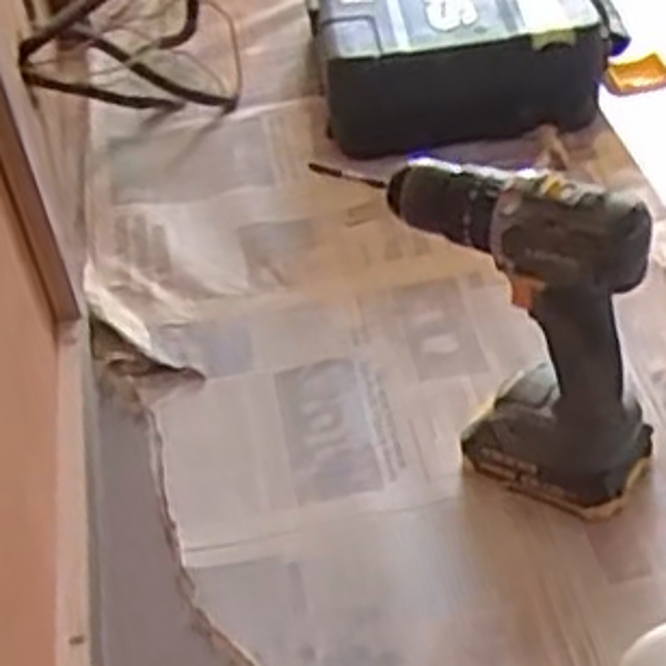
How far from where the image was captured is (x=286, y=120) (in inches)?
48.09

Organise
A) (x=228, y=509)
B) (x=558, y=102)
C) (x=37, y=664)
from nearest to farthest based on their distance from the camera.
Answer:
(x=37, y=664) → (x=228, y=509) → (x=558, y=102)

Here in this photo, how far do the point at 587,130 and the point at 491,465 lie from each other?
42.4 centimetres

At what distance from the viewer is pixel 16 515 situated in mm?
711

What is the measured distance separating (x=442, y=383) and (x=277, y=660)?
0.264 meters

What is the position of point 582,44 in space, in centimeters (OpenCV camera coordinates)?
(21.5, -24.6, 107.9)

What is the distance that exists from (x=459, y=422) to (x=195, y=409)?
0.195m

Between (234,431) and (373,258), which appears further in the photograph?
(373,258)

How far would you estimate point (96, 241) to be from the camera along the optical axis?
3.602ft

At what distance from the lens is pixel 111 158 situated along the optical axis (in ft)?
3.912

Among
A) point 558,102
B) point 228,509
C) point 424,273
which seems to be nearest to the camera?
point 228,509

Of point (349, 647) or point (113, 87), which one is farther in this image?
point (113, 87)

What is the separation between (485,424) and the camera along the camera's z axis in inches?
31.89

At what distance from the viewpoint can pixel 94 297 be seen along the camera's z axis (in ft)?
3.317

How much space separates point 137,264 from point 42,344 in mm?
217

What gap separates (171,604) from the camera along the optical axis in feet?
2.544

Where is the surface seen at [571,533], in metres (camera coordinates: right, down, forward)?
(0.153, 0.128, 0.777)

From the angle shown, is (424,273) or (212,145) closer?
(424,273)

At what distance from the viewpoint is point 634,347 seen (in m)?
0.904

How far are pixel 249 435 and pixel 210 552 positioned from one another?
0.110m

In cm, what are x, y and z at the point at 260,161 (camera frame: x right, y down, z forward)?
(-6.7, -15.9, 116.9)

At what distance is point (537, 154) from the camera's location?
1099 millimetres

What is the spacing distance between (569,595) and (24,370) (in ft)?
1.224
